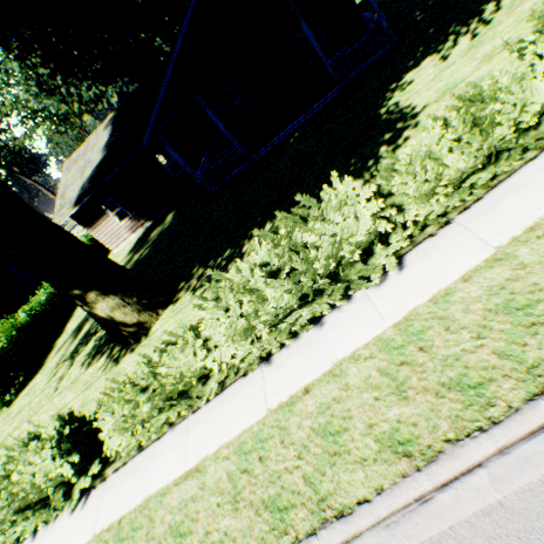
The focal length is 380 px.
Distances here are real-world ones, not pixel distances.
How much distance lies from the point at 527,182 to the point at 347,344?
3499mm

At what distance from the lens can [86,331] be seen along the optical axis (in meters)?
17.4

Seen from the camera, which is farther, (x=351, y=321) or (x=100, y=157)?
(x=100, y=157)

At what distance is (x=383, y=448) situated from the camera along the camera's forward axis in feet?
13.0

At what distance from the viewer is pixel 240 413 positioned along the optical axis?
19.9 feet

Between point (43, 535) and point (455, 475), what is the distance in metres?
8.38

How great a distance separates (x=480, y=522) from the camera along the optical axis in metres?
3.02

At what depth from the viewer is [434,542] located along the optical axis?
3152mm

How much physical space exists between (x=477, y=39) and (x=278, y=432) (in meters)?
11.3

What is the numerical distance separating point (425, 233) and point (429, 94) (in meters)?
5.77

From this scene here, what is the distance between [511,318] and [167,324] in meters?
9.37

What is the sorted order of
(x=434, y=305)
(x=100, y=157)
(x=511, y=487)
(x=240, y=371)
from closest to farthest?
(x=511, y=487) → (x=434, y=305) → (x=240, y=371) → (x=100, y=157)

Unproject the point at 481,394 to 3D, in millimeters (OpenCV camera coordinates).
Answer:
(2170, 1274, 3636)

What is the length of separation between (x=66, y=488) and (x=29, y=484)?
79 centimetres

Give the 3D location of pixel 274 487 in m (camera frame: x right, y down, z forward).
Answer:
(0.05, 2.74, 4.62)

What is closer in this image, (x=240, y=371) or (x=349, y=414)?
(x=349, y=414)

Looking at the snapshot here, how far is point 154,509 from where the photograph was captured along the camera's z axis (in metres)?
5.91

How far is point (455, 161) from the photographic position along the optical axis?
5.78 meters

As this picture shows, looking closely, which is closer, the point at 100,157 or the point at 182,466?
the point at 182,466

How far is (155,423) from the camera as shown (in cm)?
737

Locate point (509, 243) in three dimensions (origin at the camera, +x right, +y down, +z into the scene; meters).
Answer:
(3.12, -0.37, 4.69)

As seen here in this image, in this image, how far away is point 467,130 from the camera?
18.9ft

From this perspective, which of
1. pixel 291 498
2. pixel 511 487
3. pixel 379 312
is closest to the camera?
pixel 511 487
